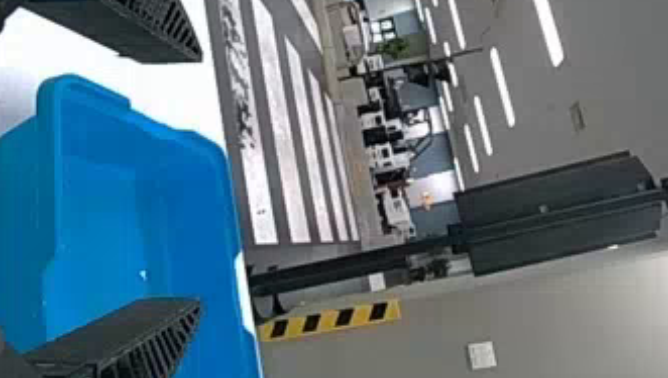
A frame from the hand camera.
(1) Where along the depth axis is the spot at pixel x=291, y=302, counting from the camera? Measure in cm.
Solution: 313.6 cm
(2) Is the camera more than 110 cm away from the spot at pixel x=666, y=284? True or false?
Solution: True
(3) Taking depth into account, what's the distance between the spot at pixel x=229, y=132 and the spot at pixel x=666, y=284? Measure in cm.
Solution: 249.8 cm
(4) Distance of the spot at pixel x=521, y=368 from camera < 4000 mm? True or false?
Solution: True
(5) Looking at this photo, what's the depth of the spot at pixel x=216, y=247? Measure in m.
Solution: 0.470 m
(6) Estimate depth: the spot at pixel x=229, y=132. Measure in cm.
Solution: 267.4 cm
